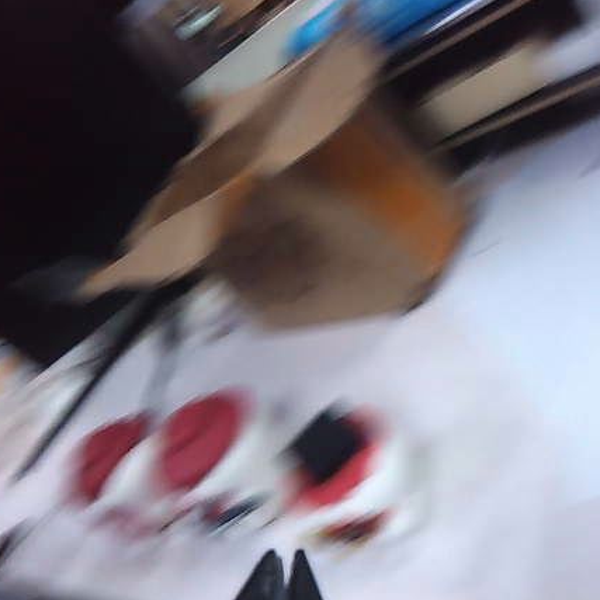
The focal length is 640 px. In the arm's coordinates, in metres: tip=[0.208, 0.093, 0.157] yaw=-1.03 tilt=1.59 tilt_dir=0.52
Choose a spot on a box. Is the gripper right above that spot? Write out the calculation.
Box: at (302, 200)
Going straight down, the gripper lands: below the image
Gap right in the image ≈ -0.047 m
Gap up in the image ≈ 0.286 m
Image right, in the arm's axes = (cos(yaw), sin(yaw)) = (cos(-1.03), sin(-1.03)) = (0.515, -0.857)
Image up, in the arm's axes = (-sin(yaw), cos(yaw)) = (0.857, 0.515)
Move = gap right × image right + gap up × image up = -0.047 × (0.515, -0.857) + 0.286 × (0.857, 0.515) = (0.221, 0.188) m
Goal = tip + move = (0.208, 0.093) + (0.221, 0.188) = (0.429, 0.281) m
Distance to move = √(0.221² + 0.188²) = 0.290 m
Lined up (within 0.02 m)? 0.290 ≥ 0.02, so no
